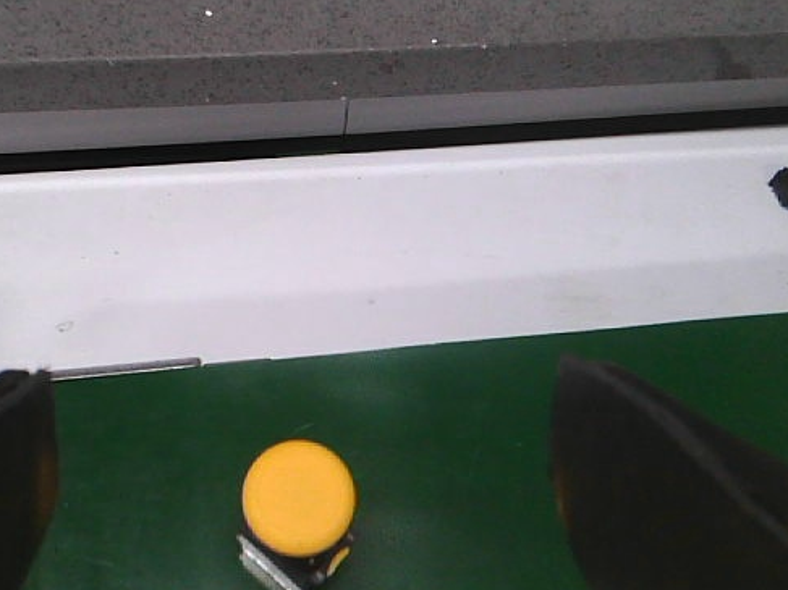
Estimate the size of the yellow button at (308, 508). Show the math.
Physical span ≈ 3.9 cm
Edge pixels: (258, 457), (339, 539)
Span in the image = √((339 − 258)² + (539 − 457)²) = 115 px
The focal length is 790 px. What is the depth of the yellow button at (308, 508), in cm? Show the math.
Distance from the camera = focal length × physical span ÷ span in the image = 790 × 3.9 ÷ 115 = 26.8 cm
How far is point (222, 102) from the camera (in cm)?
48.8
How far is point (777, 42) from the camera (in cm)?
48.9
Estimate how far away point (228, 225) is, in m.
0.504
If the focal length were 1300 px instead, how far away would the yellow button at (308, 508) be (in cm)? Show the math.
Distance from the camera = focal length × physical span ÷ span in the image = 1300 × 3.9 ÷ 115 = 44.1 cm
